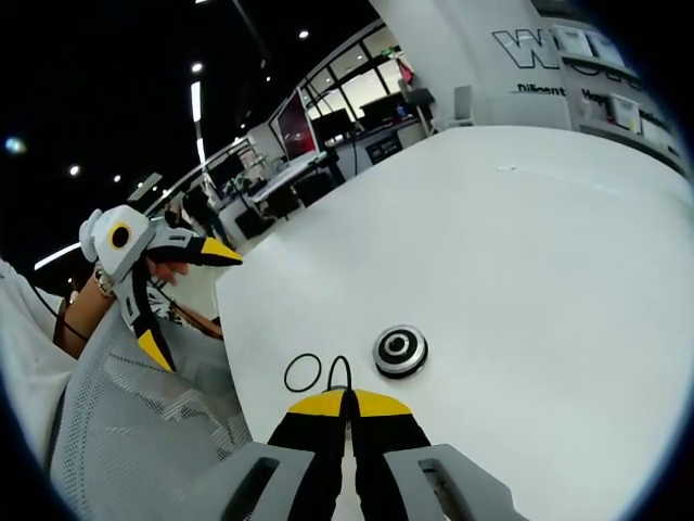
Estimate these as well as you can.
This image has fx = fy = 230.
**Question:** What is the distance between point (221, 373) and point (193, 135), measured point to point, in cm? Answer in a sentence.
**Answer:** Between point (221, 373) and point (193, 135), the distance is 486.5 cm.

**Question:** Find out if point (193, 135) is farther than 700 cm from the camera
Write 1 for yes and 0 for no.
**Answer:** 0

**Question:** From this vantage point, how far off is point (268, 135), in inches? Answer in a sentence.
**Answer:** From the viewpoint of this photo, point (268, 135) is 170.5 in away.

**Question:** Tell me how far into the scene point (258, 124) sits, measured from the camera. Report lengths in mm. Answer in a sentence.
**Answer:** The camera is separated from point (258, 124) by 4147 mm.

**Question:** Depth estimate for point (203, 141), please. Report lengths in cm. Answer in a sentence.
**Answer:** Along the camera's viewing axis, point (203, 141) is 346.2 cm out.

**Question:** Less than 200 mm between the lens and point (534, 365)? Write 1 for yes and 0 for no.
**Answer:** 1

